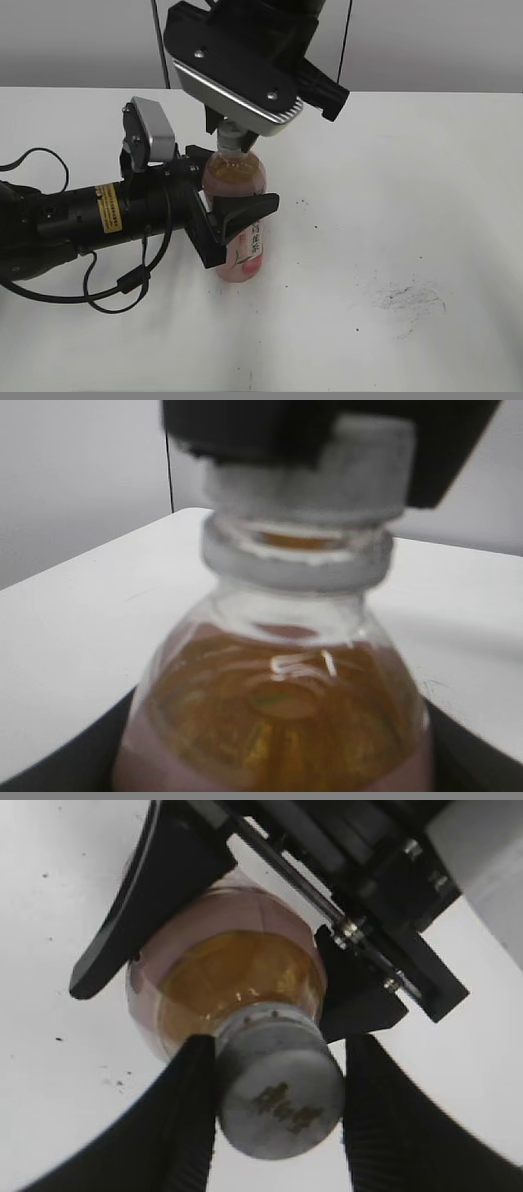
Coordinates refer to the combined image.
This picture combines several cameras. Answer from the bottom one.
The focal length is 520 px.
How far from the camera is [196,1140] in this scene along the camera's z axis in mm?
96

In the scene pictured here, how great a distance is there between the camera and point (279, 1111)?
11.0 centimetres

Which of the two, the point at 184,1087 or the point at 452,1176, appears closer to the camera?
the point at 452,1176

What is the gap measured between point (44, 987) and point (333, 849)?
23.2 centimetres

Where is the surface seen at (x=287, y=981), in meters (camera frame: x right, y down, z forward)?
(0.007, -0.004, 0.138)

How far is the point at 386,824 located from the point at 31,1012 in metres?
0.256

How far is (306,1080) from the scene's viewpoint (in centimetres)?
10.8

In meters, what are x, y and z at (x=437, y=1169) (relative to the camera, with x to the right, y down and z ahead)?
(0.023, 0.023, 0.070)

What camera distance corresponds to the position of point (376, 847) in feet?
0.415

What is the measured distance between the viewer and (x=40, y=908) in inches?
11.56

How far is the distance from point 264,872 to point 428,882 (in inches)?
7.69

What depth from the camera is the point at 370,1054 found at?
0.105m

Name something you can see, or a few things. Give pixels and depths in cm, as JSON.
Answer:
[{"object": "cap", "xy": [280, 1088], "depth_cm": 10.8}]

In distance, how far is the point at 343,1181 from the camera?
17.53 inches

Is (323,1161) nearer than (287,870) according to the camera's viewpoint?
No

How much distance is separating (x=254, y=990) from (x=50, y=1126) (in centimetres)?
26.9

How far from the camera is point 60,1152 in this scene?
36.0cm
